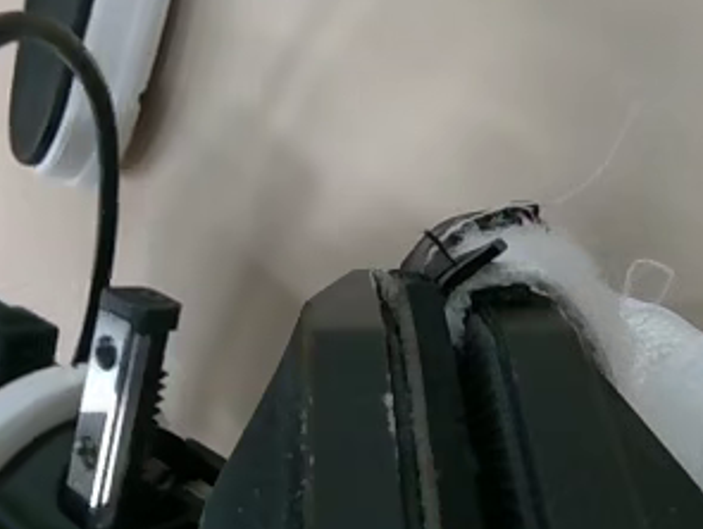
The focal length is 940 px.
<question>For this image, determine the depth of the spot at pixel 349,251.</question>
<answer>20.7 cm.</answer>
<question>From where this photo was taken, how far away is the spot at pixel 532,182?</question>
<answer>16.5 cm.</answer>
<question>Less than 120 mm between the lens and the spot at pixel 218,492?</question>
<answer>Yes.</answer>
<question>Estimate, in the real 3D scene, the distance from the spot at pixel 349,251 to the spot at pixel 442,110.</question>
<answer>4.0 cm.</answer>
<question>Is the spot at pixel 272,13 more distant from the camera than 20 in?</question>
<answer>No.</answer>
